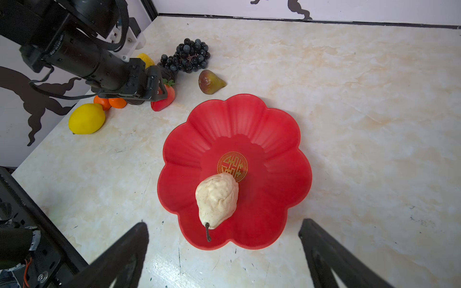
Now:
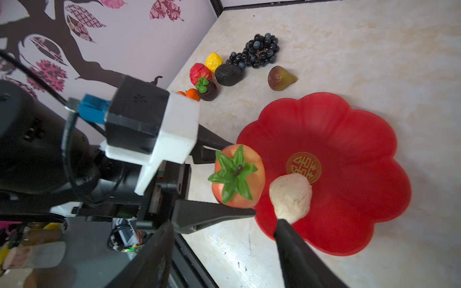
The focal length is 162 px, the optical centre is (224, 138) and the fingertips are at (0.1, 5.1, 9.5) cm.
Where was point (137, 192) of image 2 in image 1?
out of view
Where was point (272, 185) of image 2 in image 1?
[198, 187]
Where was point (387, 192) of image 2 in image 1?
[295, 179]
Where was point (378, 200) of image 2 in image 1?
[289, 187]
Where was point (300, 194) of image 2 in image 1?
[224, 192]
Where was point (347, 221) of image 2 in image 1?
[268, 212]
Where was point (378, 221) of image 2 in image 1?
[290, 206]
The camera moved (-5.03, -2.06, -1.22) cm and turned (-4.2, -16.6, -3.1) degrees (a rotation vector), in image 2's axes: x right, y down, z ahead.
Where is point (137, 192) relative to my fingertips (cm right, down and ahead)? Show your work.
In image 1: out of view, so can't triangulate
Estimated depth ≈ 15.0 cm
Right of the camera ≈ -8.1 cm
Down from the camera ≈ 4.7 cm
Offset = (right, down, depth) - fingertips = (-8.1, 4.7, 15.0) - (0.1, 5.1, 9.5) = (-8.2, -0.4, 5.5) cm
Is that point where the fingertips would close? no
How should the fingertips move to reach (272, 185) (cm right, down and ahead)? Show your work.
In image 1: (198, 187)
Lens distortion: small
With the camera's turn undone = (198, 187) rotated by (4.2, 16.6, 3.1) degrees = (243, 174)
Disparity in x = 243 - 272 = -29 px
Pixels from centre = 243 - 224 = 19 px
Depth = (focal length × move right - pixels from centre × move ahead) / disparity = (162 × (-5.03) - 19 × (-1.22)) / (-29) = (-814.86 - (-23.18)) / (-29) = -791.68 / (-29) = 27.3 cm
Right of the camera ≈ 8.1 cm
Down from the camera ≈ 7.4 cm
Offset = (right, down, depth) - fingertips = (8.1, 7.4, 27.3) - (0.1, 5.1, 9.5) = (8.0, 2.3, 17.8) cm
Is that point where the fingertips would close? no
